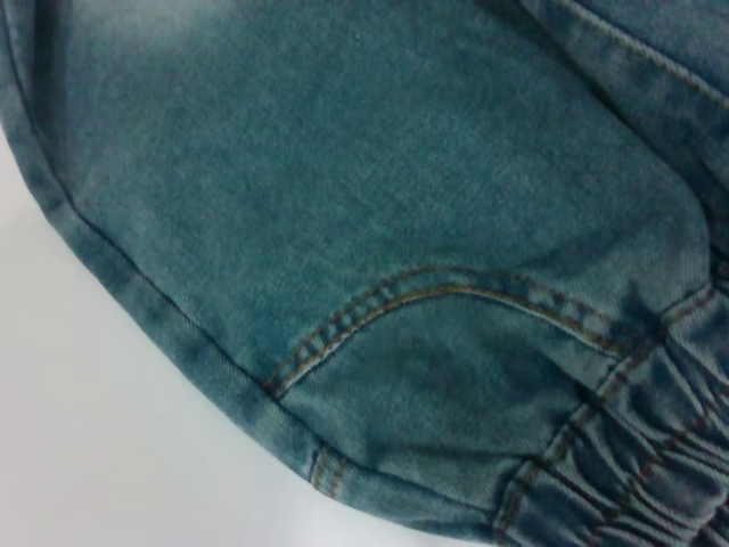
Along the viewing direction, how far away is the curved stitched pocket at column 456, row 301? A rough figure will do. -> 226mm.
From the camera's viewpoint, is the point at column 393, row 528 closer in than the point at column 147, row 358? Reply YES or NO. -> YES.
What's the range from the camera to the point at column 244, row 294? A rough figure will do. -> 246mm.
For this image, determine the depth of the point at column 139, row 40. A rough figure will do. -> 272mm.
